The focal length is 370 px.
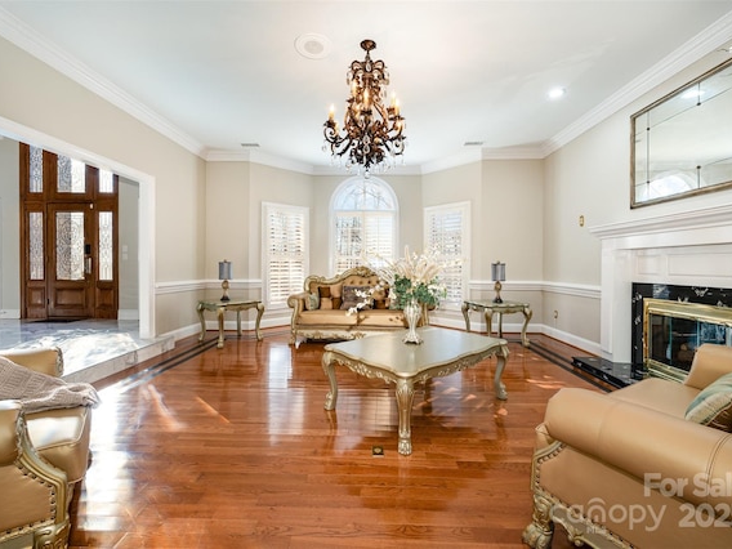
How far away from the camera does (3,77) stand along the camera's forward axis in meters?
2.97

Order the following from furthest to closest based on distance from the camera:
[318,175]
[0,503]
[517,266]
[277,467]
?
[318,175], [517,266], [277,467], [0,503]

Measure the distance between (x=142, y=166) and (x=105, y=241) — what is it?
10.0ft

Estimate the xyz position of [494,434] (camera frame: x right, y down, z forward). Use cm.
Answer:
(89, 111, 253)

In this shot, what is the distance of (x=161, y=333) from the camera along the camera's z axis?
5.17 metres

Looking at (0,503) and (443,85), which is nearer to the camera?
(0,503)

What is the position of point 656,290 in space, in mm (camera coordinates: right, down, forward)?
(2873, 158, 3625)

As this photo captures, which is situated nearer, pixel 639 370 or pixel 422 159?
pixel 639 370

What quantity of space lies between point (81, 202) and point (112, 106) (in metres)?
3.64

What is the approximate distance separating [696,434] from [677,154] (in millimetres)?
3396

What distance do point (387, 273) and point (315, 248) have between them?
4135 millimetres

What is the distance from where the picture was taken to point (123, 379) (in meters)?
3.72

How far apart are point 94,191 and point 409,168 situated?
595cm

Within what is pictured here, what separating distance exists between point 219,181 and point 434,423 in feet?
17.9

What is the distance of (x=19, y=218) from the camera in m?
6.75

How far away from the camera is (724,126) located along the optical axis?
290 centimetres

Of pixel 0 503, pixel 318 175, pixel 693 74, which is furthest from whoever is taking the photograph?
pixel 318 175

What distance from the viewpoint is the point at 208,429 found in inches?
103

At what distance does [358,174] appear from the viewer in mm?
7124

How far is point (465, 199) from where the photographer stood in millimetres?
6381

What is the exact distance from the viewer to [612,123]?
14.3 feet

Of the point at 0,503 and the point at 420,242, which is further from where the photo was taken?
the point at 420,242

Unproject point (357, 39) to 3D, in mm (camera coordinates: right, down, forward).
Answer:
(-72, -2024, 3143)
